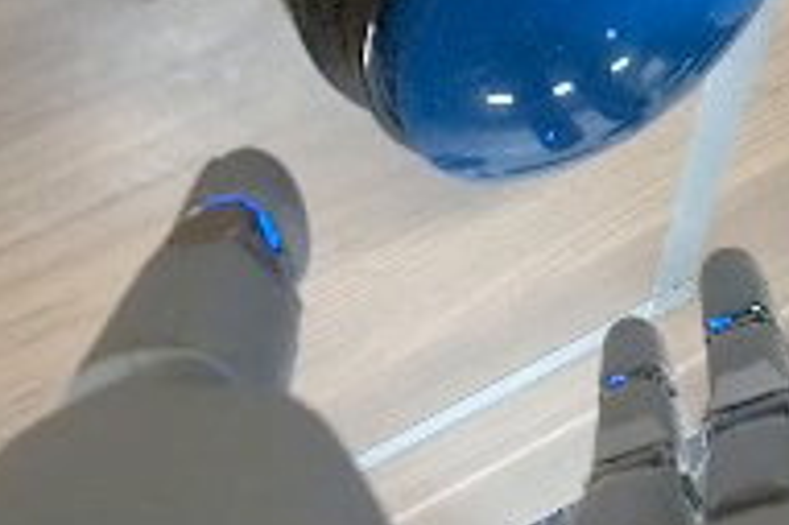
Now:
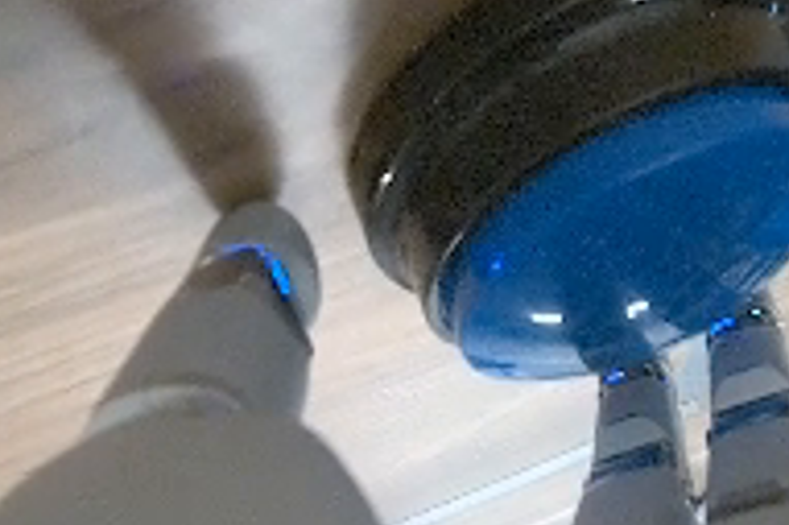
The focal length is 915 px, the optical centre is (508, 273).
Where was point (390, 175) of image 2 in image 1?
out of view
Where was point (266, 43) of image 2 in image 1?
out of view
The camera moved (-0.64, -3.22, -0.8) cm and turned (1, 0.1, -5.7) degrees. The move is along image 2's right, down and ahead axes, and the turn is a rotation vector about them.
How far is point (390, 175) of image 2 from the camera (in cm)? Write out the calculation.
In image 1: out of view, so can't triangulate
Depth: about 14.3 cm
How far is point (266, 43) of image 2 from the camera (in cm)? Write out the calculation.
In image 1: out of view, so can't triangulate
Depth: about 12.7 cm
